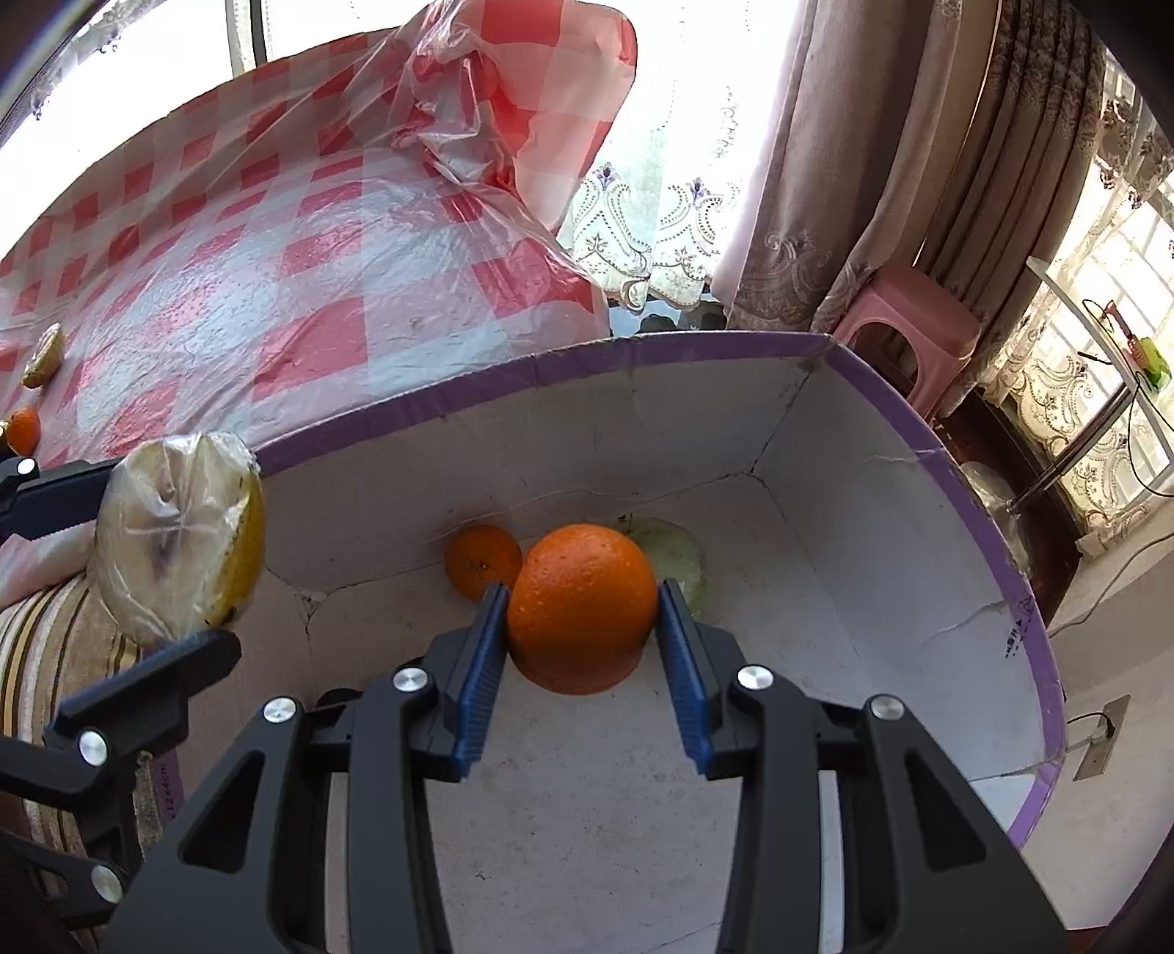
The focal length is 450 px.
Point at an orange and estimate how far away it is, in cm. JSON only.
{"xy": [580, 617], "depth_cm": 9.7}
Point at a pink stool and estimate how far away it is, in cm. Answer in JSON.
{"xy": [902, 299], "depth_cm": 71.1}
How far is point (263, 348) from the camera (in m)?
0.17
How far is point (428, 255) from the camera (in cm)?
21.1
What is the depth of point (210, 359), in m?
0.17
